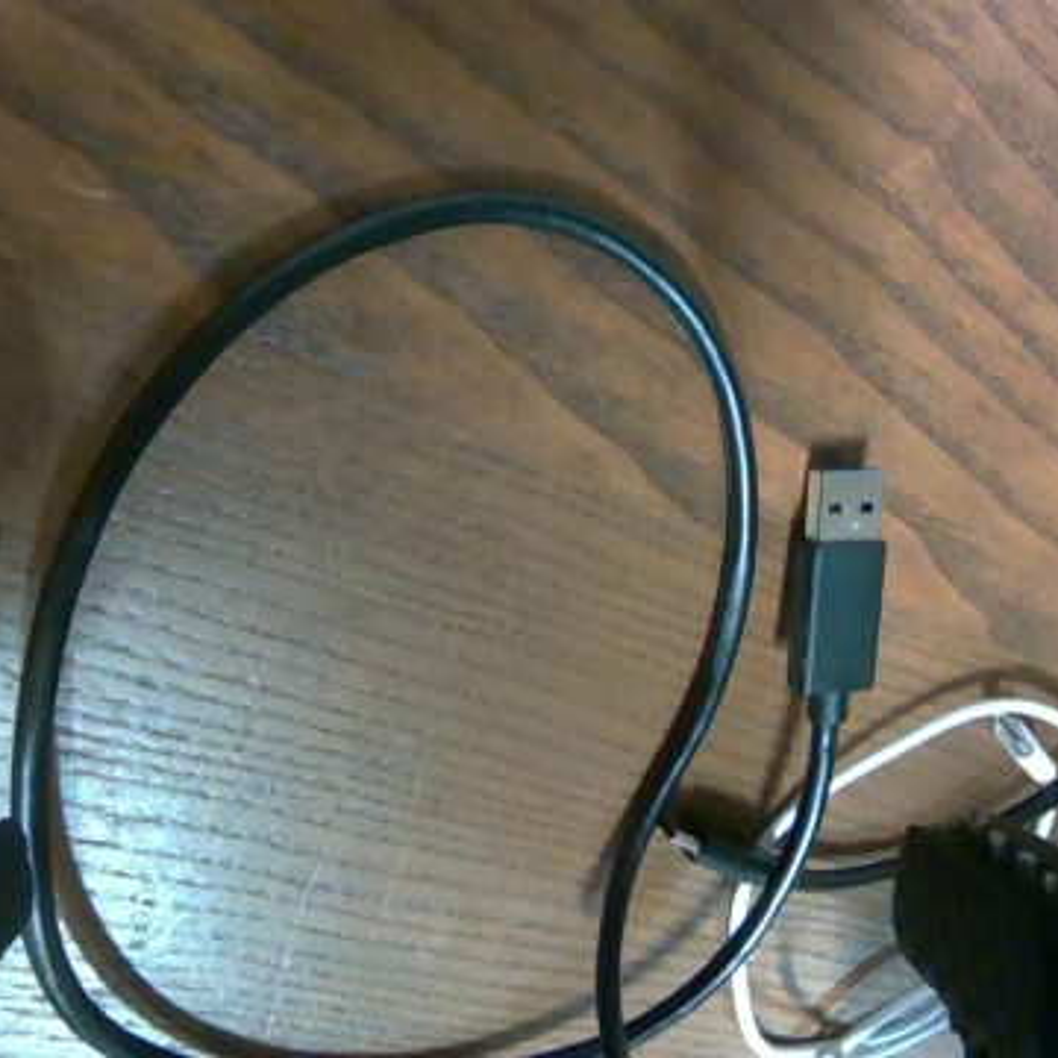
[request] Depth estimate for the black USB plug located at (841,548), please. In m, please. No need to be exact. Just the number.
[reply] 0.16
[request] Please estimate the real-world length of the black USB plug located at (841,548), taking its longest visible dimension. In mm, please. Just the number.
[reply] 46
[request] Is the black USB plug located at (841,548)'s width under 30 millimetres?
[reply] yep
